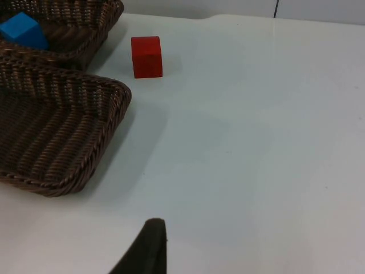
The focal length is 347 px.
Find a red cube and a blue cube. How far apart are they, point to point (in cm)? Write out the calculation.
Red cube: at (147, 56), depth ≈ 56.4 cm
Blue cube: at (23, 31), depth ≈ 56.8 cm
Offset in the image plane ≈ 20.5 cm
Depth offset = 56.8 - 56.4 = 0.4 cm
Distance = √(offset in the image plane² + depth offset²) = √(20.5² + 0.4²) = 20.5 cm
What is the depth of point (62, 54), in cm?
52.7
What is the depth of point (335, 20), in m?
0.711
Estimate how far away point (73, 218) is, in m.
0.425
